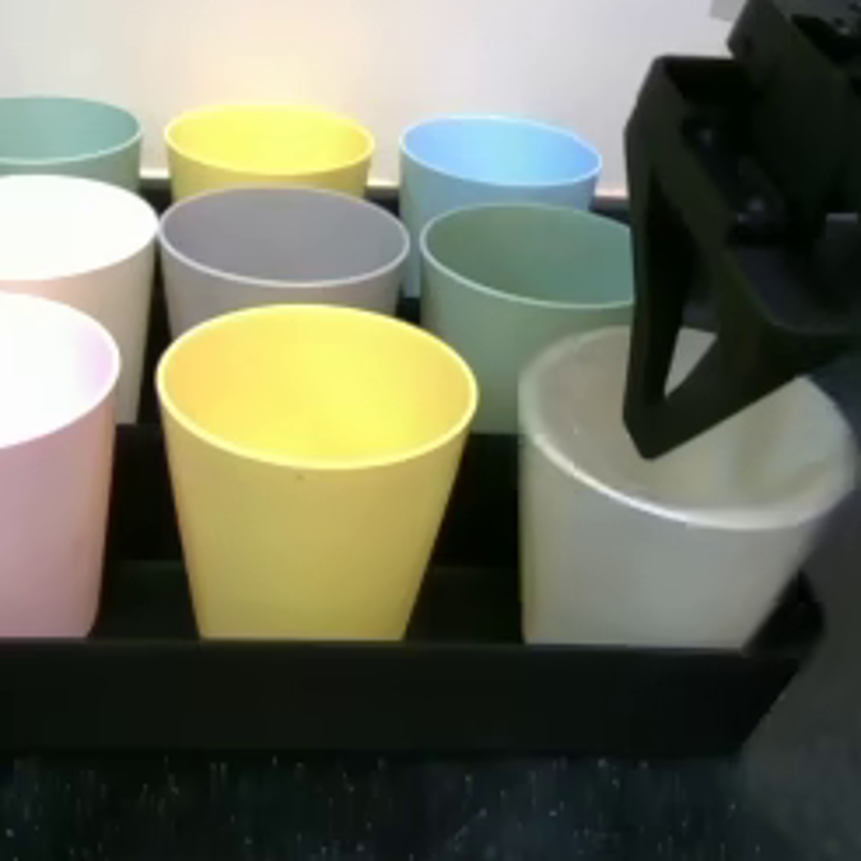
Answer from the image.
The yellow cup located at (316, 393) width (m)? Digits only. 0.064
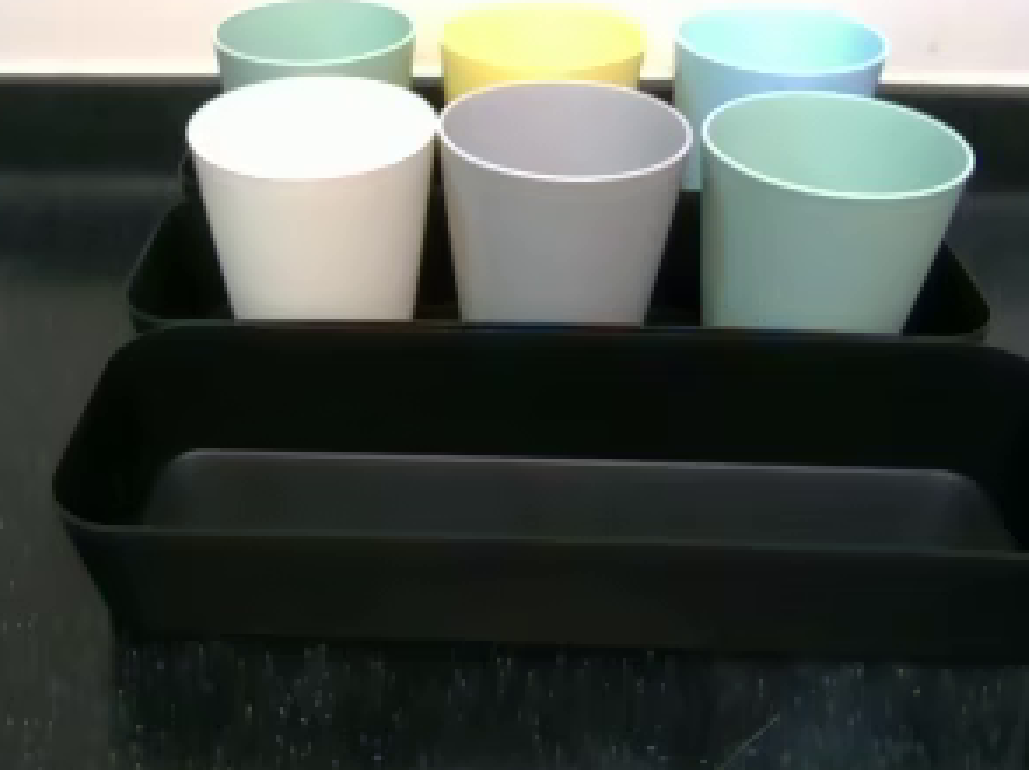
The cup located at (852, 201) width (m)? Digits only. 0.066
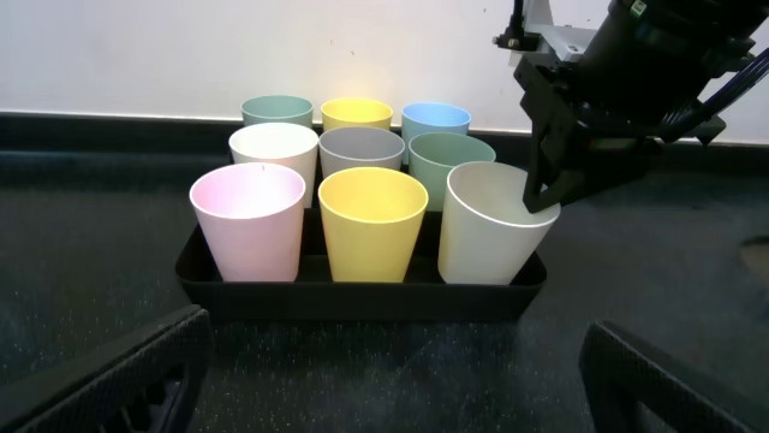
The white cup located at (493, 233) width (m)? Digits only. 0.067
